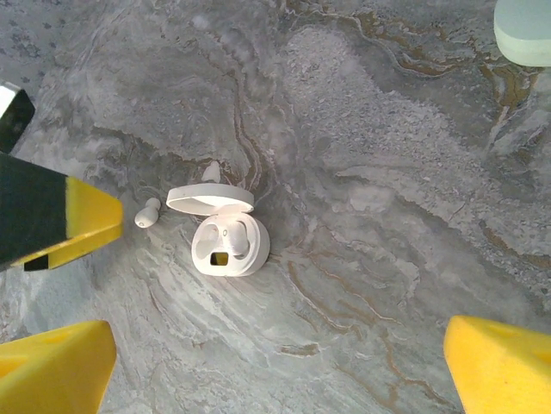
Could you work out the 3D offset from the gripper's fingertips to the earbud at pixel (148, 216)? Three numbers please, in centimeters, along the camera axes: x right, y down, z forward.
-11.2, -2.8, 19.7
